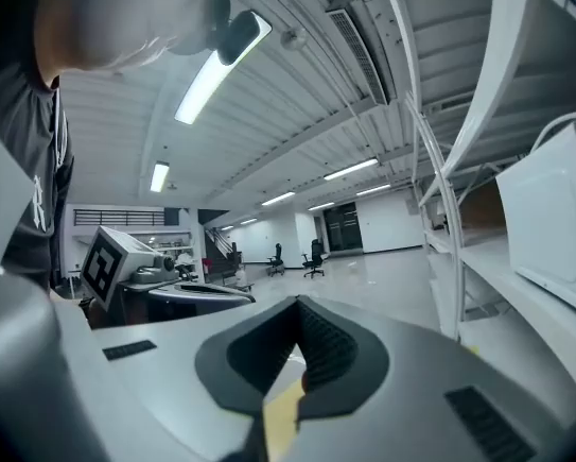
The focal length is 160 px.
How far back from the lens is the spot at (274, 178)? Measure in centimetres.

Looks like 397.2 cm.

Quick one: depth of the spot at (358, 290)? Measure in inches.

I'd say 119.7 in.

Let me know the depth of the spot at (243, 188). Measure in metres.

Approximately 4.220 m.

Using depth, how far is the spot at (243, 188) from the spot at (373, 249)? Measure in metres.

The distance is about 4.678 m.

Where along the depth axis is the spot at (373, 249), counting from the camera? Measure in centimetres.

That's 515.2 cm.

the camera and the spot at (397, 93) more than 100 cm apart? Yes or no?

yes

